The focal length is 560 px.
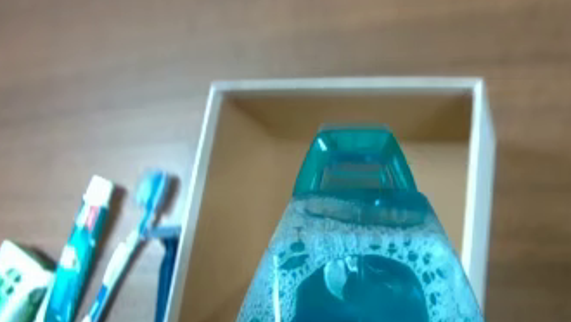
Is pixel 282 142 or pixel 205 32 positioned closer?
pixel 282 142

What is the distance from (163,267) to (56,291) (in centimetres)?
10.1

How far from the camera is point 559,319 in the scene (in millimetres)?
351

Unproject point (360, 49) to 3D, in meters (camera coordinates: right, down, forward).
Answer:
(0.067, -0.096, 0.489)

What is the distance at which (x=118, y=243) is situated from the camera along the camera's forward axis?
530 millimetres

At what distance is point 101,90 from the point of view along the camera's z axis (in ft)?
1.975

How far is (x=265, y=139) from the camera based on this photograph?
1.512 ft

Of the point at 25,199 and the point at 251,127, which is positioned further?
the point at 25,199

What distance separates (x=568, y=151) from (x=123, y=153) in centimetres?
39.7

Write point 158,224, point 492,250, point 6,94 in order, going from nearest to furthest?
point 492,250 < point 158,224 < point 6,94

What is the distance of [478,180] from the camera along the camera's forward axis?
1.033ft

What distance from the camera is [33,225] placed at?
0.580 metres

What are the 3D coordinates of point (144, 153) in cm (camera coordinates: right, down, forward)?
(-12.8, -0.6, 55.1)

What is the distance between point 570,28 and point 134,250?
1.349ft

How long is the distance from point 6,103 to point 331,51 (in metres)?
0.370

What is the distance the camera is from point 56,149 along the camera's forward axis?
60.1 centimetres

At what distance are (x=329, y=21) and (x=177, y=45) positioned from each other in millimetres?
159

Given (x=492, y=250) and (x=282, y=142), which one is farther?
(x=282, y=142)

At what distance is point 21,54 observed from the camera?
669mm

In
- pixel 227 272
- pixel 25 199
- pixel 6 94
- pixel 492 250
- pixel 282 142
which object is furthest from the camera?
pixel 6 94

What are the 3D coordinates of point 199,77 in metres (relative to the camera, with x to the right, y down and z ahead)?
(-0.077, -0.078, 0.554)

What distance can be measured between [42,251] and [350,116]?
33.7 cm

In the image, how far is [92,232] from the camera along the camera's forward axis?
0.527m
